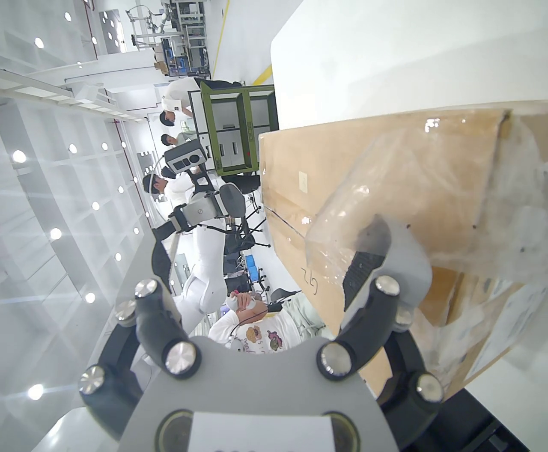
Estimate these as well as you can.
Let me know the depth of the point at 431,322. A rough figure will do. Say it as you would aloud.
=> Ten centimetres.
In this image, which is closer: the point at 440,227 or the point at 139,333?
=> The point at 139,333.
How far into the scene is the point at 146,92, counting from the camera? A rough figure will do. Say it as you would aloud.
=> Five hundred eighty-seven centimetres.
